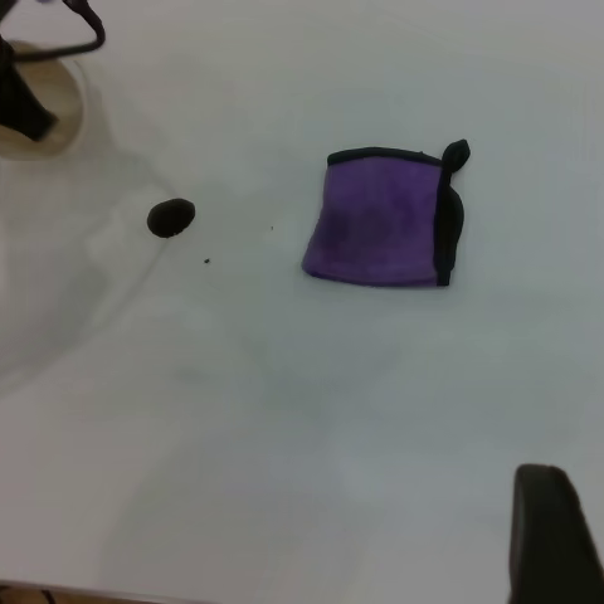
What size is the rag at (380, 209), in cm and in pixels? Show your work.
Real size: about 11.0 cm
Edges: (323, 204), (463, 217)
Apparent size = sqrt((463 - 323)^2 + (217 - 204)^2) = 141 px
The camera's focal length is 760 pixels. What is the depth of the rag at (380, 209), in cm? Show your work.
Distance = focal length * real size / apparent size = 760 * 11.0 / 141 = 59.3 cm
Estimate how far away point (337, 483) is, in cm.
49.2
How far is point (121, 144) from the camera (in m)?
0.640
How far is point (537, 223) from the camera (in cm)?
58.4
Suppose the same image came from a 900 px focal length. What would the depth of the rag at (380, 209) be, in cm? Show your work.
Distance = focal length * real size / apparent size = 900 * 11.0 / 141 = 70.2 cm
